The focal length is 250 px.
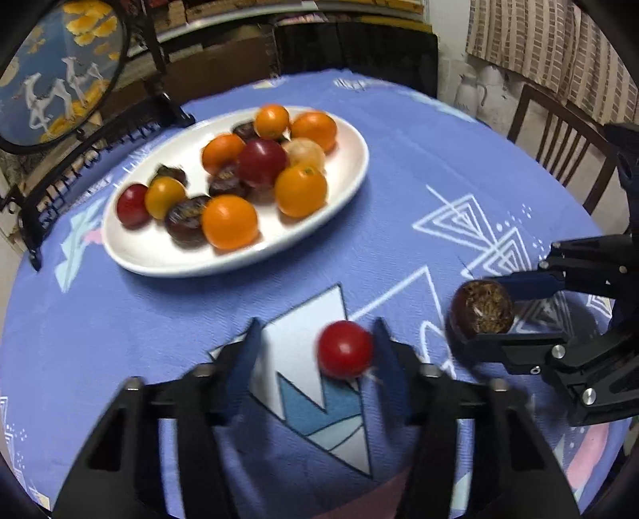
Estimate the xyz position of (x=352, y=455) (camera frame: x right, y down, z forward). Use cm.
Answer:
(1.8, 9.5, 9.2)

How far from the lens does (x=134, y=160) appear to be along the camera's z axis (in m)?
0.32

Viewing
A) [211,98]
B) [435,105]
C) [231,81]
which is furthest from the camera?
[231,81]

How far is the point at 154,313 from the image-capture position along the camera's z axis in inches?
5.68

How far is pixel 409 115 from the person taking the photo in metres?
0.30

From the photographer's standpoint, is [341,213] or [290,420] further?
[341,213]

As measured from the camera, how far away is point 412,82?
3.913 feet

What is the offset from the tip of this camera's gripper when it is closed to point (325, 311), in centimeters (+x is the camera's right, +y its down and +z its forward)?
(0.6, -0.6, 1.1)

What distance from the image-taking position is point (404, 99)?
0.34 metres

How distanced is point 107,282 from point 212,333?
13.2 cm

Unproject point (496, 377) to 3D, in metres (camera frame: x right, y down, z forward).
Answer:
(0.106, 0.068, 0.104)

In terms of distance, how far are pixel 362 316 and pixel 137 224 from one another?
20.3 centimetres

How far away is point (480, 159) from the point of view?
23.1 cm

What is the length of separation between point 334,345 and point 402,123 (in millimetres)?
307

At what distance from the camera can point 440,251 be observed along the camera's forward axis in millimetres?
160

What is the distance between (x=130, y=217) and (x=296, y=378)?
0.618ft

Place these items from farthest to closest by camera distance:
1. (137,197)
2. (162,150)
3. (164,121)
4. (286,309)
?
(164,121)
(162,150)
(137,197)
(286,309)

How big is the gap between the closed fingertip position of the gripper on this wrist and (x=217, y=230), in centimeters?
8.1

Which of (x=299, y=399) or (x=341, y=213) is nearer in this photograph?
(x=299, y=399)

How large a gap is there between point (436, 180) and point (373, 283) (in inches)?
5.35

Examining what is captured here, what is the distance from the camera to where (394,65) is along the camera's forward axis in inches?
47.16

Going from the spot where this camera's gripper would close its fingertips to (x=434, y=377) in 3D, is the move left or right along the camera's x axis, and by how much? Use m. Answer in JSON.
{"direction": "right", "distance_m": 0.041}

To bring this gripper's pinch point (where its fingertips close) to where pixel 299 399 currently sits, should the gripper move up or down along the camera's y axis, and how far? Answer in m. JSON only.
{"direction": "down", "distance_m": 0.036}

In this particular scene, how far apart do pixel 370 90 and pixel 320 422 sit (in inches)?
19.41

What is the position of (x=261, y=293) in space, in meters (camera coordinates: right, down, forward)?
(-0.034, 0.019, 0.151)

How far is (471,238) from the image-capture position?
6.50 inches

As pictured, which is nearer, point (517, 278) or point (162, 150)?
point (517, 278)
